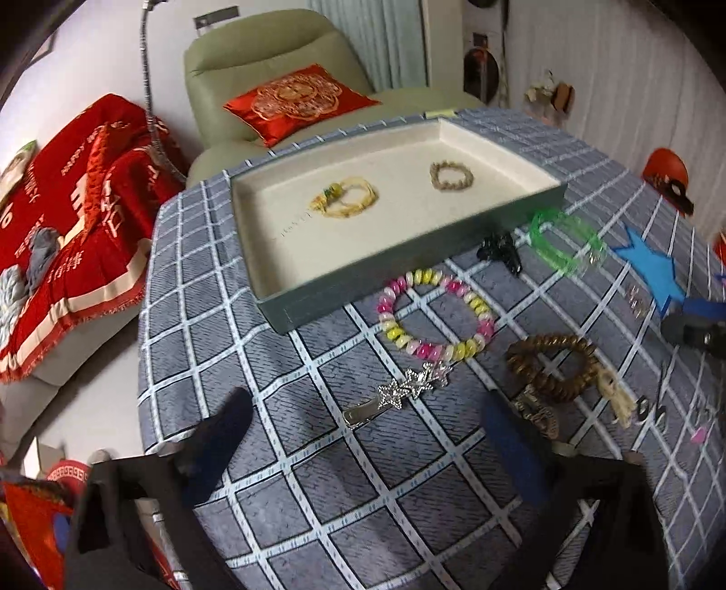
Measured from the camera, the surface at <557, 393> is 12 cm away.
The z-distance from the camera to the star hair clip at <400, 395> is 14 cm.
For the surface at <395, 465> versus the surface at <195, 335>, closer to the camera is the surface at <395, 465>.
Of the pair the surface at <287, 417> and the surface at <585, 206>, the one farther out is the surface at <585, 206>.
The range from the camera to the surface at <341, 154> is 30 cm.
The surface at <557, 393> lies at a distance from the star hair clip at <400, 395> of about 9 cm.
The Euclidean distance from the surface at <395, 465> to the surface at <143, 379> measures 19 cm.
